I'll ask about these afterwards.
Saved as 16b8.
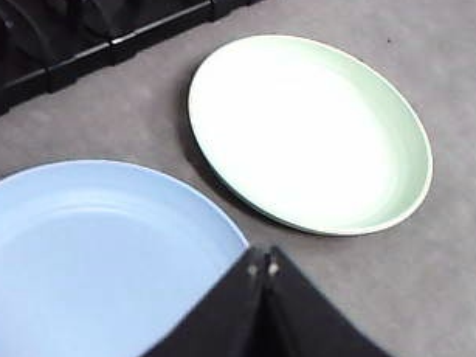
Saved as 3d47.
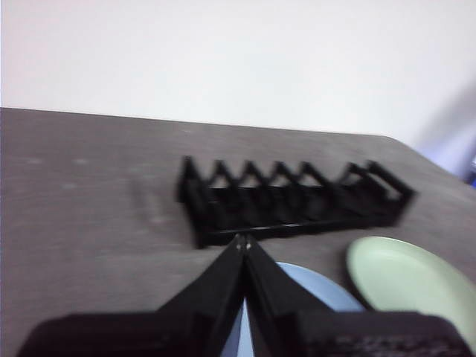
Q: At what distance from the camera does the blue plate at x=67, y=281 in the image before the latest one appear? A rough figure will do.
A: The blue plate at x=67, y=281 in the image before the latest one is at a depth of 43 cm.
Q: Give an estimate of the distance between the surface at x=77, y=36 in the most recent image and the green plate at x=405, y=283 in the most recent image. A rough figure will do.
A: The actual distance between the surface at x=77, y=36 in the most recent image and the green plate at x=405, y=283 in the most recent image is close to 69 cm.
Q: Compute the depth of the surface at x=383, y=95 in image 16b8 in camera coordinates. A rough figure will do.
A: The surface at x=383, y=95 in image 16b8 lies at roughly 60 cm from the camera.
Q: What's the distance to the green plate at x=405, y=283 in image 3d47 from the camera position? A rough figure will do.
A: The distance between the camera and the green plate at x=405, y=283 in image 3d47 comes out to 49 cm.
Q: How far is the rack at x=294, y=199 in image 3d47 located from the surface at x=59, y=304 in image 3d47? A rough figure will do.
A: Going straight from the rack at x=294, y=199 in image 3d47 to the surface at x=59, y=304 in image 3d47 covers 35 cm.
